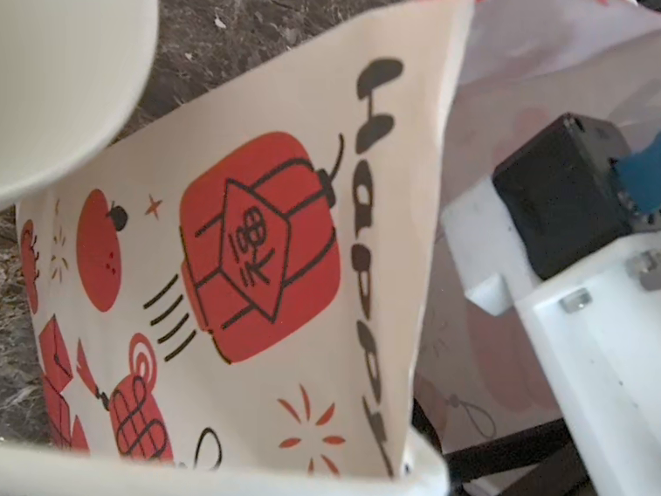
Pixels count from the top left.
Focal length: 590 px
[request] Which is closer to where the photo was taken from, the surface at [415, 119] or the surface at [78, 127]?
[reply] The surface at [415, 119] is closest.
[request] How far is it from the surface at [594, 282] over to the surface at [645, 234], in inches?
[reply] Estimated: 0.6 in.
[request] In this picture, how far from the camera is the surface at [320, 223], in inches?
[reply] 4.0 in or so.
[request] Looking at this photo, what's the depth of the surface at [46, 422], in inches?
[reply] The depth is 11.4 in.
